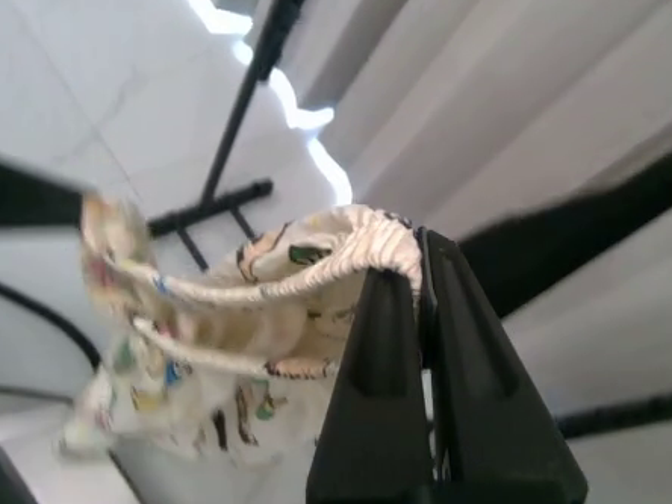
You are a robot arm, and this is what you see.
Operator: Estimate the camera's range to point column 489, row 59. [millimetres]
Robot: The z-distance from the camera to point column 489, row 59 is 882 millimetres.
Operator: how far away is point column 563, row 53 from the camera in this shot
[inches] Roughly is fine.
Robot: The distance from the camera to point column 563, row 53 is 31 inches.
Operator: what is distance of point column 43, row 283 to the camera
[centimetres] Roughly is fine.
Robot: The range from the camera to point column 43, row 283 is 97 centimetres.
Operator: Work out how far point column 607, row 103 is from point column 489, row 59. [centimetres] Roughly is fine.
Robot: The actual distance between point column 607, row 103 and point column 489, row 59 is close to 23 centimetres.
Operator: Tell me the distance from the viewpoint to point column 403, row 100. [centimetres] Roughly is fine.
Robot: Point column 403, row 100 lies at roughly 107 centimetres from the camera.
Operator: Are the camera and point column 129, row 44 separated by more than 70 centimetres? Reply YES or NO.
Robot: YES
